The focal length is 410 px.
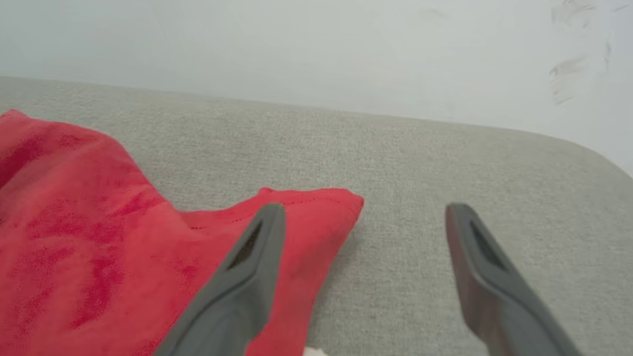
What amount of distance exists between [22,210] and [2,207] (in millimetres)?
14

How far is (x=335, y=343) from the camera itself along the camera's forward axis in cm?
19.2

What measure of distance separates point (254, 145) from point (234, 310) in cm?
25.6

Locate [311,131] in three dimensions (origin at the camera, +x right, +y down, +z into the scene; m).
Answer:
(-0.003, -0.042, 0.367)

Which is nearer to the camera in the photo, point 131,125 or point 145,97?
point 131,125

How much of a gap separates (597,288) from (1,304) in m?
0.307

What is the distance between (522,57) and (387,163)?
36.1 cm

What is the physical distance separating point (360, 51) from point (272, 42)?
122 mm

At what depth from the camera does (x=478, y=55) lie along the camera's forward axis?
1.822 ft

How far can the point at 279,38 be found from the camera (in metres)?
0.572

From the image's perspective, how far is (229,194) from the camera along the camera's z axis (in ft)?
0.903

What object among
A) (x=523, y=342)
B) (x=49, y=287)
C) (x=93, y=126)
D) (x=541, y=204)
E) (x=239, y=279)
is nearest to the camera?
(x=523, y=342)

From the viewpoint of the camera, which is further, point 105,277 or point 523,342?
point 105,277

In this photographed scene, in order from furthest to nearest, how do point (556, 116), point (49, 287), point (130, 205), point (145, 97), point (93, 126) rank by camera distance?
point (556, 116) > point (145, 97) > point (93, 126) > point (130, 205) > point (49, 287)

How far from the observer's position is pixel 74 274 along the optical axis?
183 mm

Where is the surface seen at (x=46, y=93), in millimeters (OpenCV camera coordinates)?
(-244, -77, 394)

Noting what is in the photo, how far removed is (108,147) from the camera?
24.6 cm

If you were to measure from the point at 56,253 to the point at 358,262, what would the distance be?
0.483 feet

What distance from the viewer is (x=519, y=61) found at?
55.4 cm

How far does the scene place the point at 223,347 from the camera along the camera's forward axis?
0.244 ft

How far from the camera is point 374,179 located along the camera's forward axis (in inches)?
11.97

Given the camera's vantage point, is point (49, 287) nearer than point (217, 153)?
Yes

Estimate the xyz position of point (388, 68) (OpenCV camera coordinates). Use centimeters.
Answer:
(10.3, -15.7, 58.0)
